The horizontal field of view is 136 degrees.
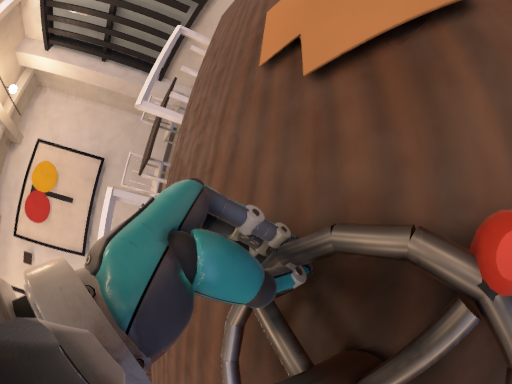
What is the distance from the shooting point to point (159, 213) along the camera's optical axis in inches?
2.35

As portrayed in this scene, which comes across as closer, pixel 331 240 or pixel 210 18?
pixel 331 240

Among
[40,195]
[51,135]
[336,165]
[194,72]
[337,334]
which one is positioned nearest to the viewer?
[337,334]

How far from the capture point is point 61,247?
280.6 cm

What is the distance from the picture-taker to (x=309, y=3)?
16.2cm

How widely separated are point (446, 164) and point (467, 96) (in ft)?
0.122

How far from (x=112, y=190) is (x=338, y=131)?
54.7 cm

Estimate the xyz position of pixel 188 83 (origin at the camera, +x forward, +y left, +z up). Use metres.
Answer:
(3.297, 1.175, 1.889)

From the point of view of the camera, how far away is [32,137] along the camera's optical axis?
8.636 ft

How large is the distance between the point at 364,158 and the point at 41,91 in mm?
5992

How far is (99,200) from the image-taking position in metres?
3.534

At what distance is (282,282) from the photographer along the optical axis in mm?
78

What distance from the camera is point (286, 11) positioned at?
0.198 meters

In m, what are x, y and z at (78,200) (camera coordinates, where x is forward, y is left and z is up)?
(3.179, 3.441, -0.165)

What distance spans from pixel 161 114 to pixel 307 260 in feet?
2.137

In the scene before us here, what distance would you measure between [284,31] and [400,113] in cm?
17.1

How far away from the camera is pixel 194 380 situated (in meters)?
0.188

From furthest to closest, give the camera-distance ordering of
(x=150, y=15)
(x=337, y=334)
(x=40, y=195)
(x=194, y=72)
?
(x=40, y=195) → (x=150, y=15) → (x=194, y=72) → (x=337, y=334)

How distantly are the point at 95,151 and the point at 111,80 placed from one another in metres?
1.681

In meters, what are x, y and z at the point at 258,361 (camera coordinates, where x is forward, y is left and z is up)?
(0.124, -0.002, -0.124)

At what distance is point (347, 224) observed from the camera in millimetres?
73

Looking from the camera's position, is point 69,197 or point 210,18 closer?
point 210,18

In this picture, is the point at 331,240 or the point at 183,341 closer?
the point at 331,240
